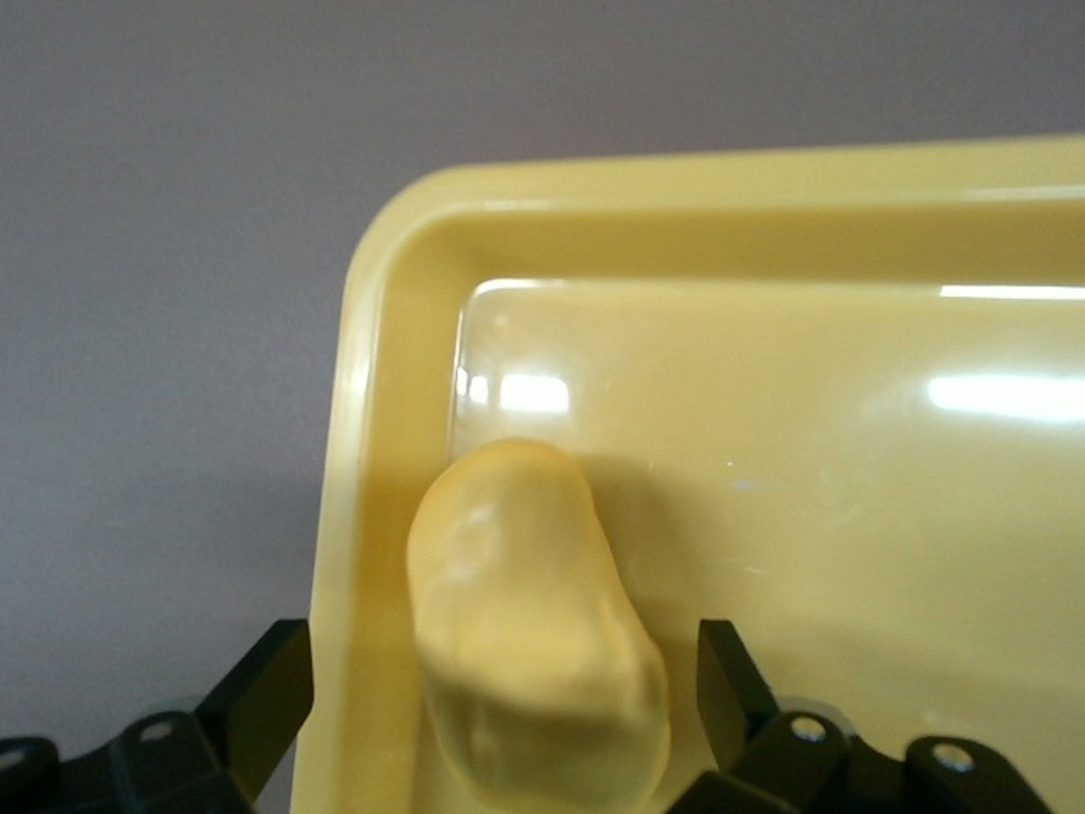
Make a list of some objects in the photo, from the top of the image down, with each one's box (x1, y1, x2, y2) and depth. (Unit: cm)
yellow plastic tray: [293, 139, 1085, 814], 18.1 cm
yellow potato: [409, 439, 670, 814], 16.0 cm

